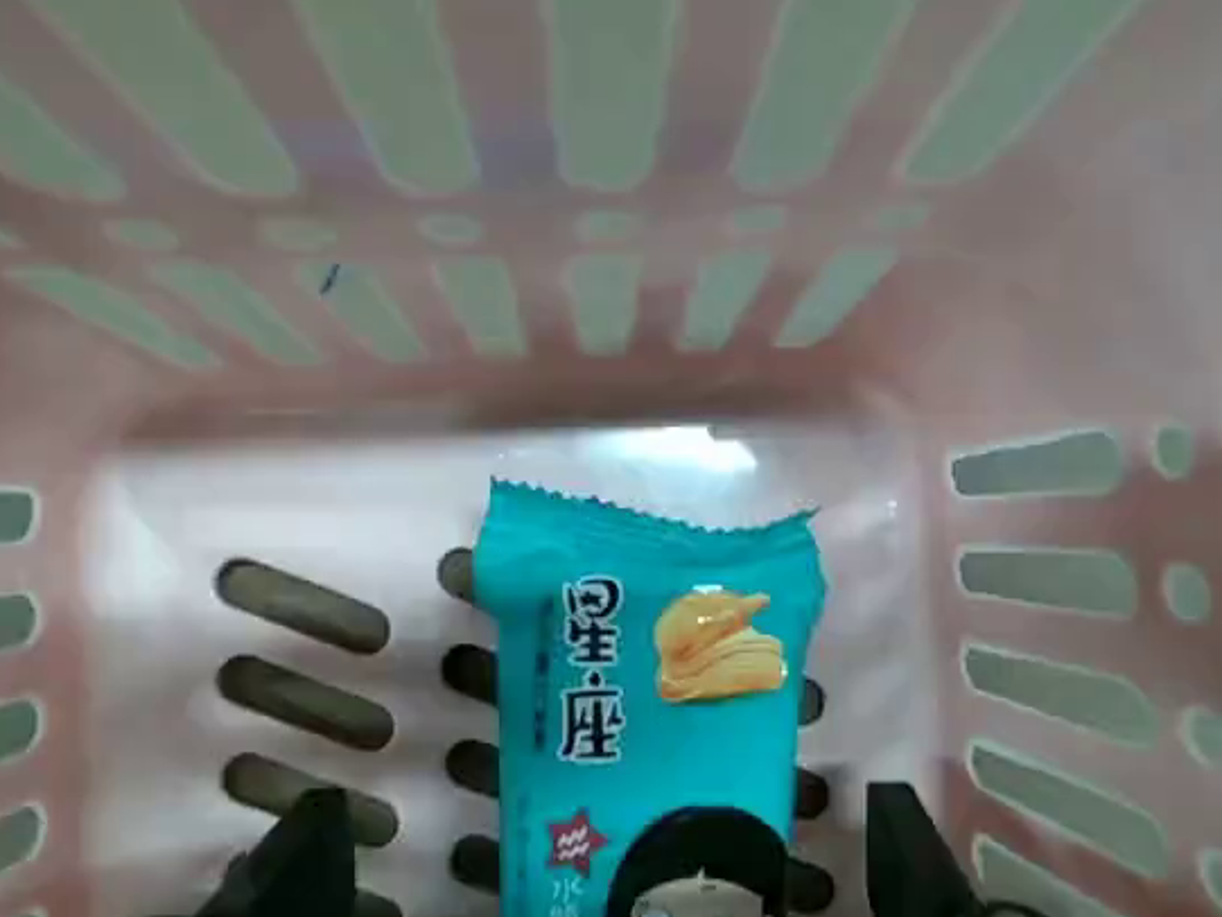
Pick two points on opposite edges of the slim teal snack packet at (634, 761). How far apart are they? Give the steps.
Actual size ~ 4.5 cm
Opposite edges: (500, 750), (795, 776)
Size in pixels = sqrt((795 - 500)**2 + (776 - 750)**2) = 296 px
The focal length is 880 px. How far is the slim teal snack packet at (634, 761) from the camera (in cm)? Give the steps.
Distance = focal length * actual size / size in pixels = 880 * 4.5 / 296 = 13.4 cm
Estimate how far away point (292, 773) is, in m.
0.163
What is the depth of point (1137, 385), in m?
0.099
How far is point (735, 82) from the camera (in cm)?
7.0
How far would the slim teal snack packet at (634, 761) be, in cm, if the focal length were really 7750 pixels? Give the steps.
Distance = focal length * actual size / size in pixels = 7750 * 4.5 / 296 = 117.8 cm
